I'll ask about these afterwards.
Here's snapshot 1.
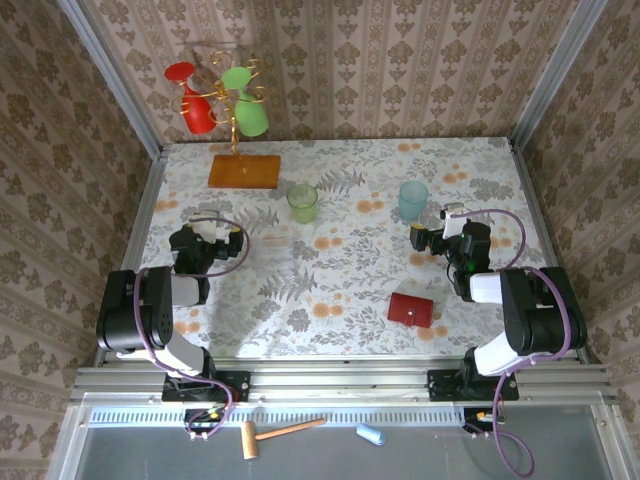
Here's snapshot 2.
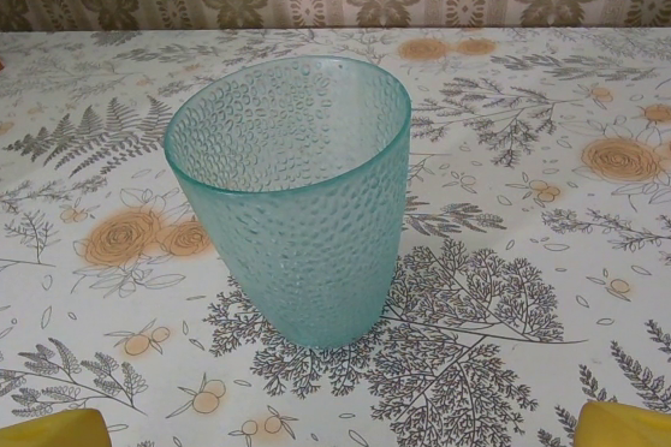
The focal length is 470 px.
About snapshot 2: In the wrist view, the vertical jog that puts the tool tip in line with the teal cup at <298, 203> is 3 cm up.
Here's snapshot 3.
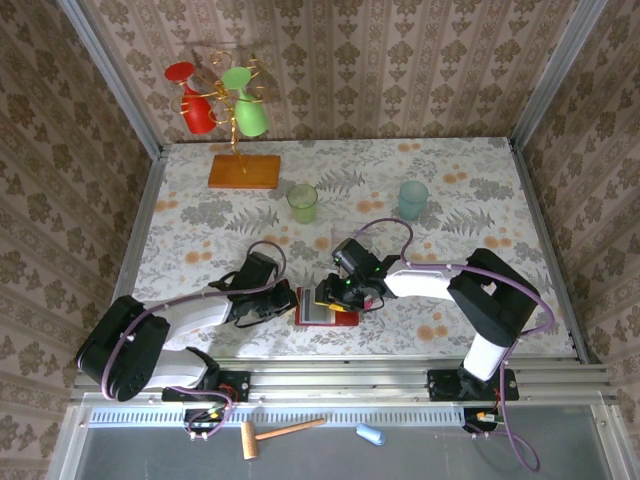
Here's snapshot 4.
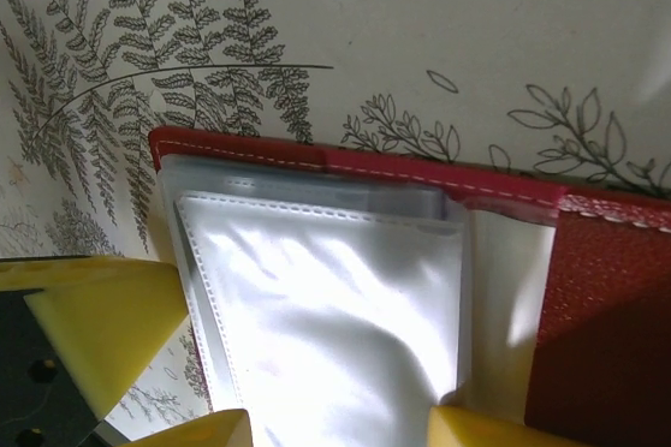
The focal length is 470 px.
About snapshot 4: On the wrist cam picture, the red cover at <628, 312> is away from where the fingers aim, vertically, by 4 cm up.
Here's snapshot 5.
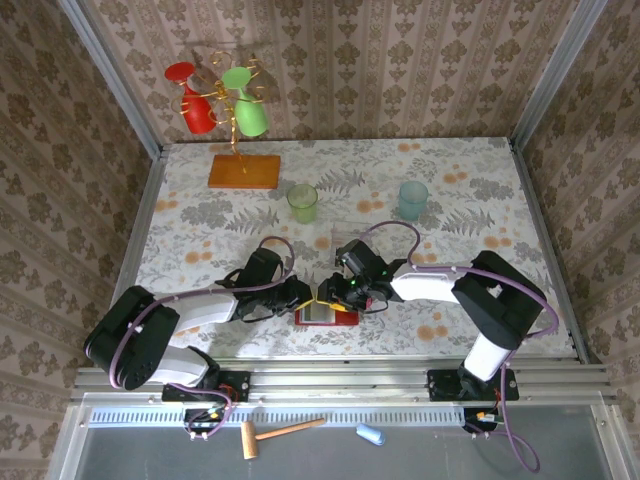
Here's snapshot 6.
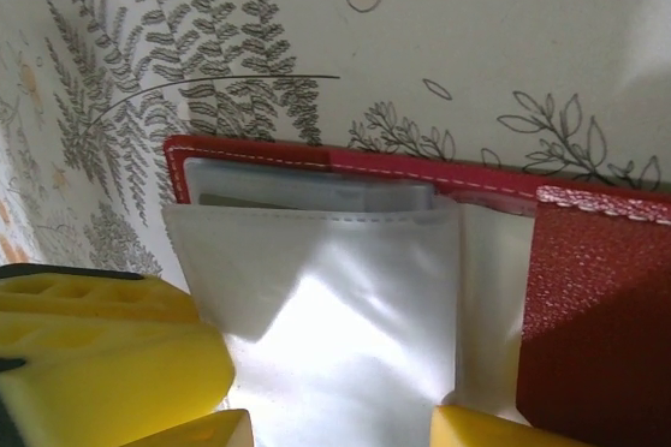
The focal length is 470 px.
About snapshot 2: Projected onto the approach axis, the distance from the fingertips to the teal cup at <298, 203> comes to 5 cm.
